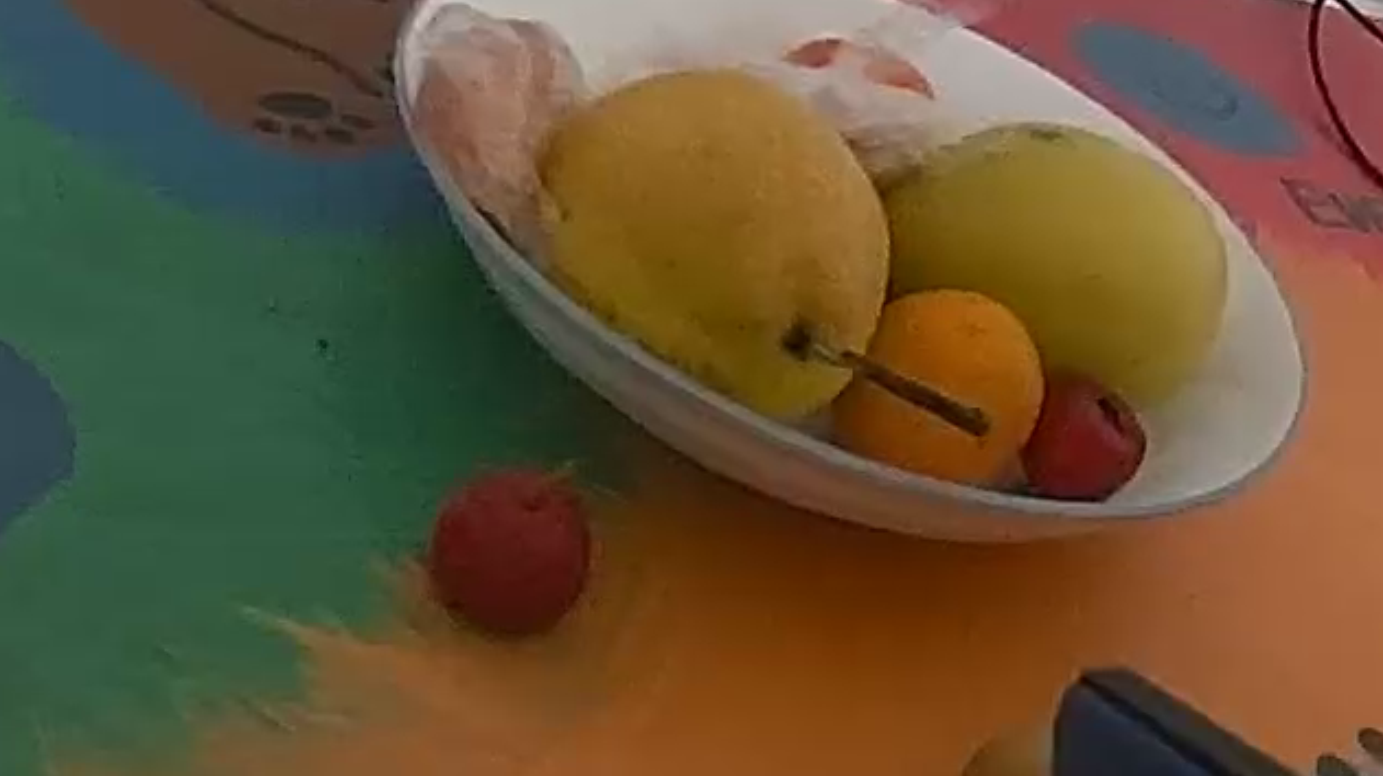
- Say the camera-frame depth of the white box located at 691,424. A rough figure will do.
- White box not visible
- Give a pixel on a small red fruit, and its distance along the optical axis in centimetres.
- 509,551, 25 cm
